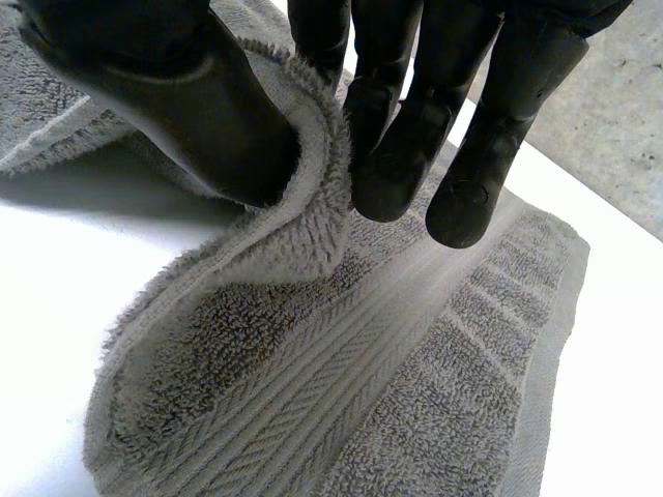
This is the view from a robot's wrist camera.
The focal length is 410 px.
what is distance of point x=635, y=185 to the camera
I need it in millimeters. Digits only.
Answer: 572
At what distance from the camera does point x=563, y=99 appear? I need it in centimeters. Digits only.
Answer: 60.9
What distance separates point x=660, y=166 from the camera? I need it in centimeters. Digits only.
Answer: 54.9
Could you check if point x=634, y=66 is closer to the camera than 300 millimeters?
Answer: No
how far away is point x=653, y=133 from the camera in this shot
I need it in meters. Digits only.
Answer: 0.547
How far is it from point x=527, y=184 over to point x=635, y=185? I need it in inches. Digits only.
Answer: 6.9
